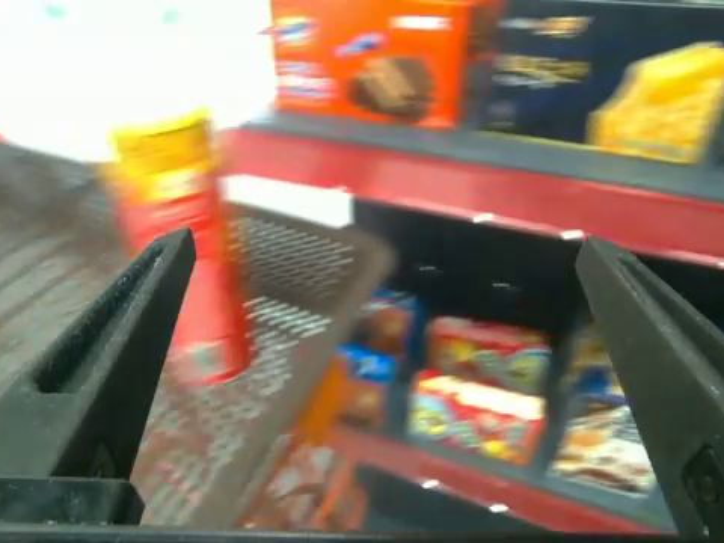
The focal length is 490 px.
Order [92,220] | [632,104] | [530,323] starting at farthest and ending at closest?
[530,323]
[92,220]
[632,104]

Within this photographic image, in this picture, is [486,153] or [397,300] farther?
[397,300]

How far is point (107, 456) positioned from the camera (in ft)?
0.270

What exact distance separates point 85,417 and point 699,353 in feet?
0.349

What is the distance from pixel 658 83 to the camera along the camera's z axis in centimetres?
34.0

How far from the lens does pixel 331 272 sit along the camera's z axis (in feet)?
1.232

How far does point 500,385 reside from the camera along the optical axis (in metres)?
0.631

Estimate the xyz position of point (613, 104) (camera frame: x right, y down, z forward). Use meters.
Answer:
(0.176, -0.117, 0.356)

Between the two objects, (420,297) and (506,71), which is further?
(420,297)

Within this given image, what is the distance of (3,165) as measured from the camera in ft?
1.566

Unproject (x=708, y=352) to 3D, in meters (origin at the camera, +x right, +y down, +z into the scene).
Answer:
(0.063, 0.015, 0.092)

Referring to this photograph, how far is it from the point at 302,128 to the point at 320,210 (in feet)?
0.231

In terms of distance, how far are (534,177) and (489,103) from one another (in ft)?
0.220

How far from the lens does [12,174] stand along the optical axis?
47.7 cm

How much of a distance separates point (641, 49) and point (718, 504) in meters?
0.335

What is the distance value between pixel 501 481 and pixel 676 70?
1.507 ft

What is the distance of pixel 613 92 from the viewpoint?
13.85 inches

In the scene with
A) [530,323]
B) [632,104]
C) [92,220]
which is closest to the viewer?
[632,104]

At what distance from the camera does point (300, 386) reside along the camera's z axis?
0.942 feet

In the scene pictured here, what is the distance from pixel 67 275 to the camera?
44.1 cm

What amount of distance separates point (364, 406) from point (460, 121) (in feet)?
1.172

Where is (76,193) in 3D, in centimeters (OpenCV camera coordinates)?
(-27.2, -7.4, 46.2)

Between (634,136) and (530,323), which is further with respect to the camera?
(530,323)
